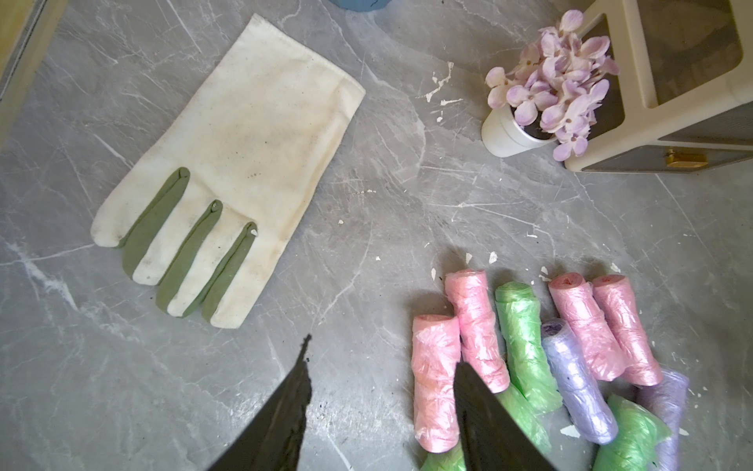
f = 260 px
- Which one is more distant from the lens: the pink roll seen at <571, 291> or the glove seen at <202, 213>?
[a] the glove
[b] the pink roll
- [b]
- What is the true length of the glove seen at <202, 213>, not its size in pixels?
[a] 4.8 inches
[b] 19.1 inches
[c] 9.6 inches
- [c]
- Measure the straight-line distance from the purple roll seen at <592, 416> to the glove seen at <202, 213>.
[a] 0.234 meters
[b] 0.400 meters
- [b]
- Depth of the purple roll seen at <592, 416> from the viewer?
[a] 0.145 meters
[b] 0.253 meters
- [b]
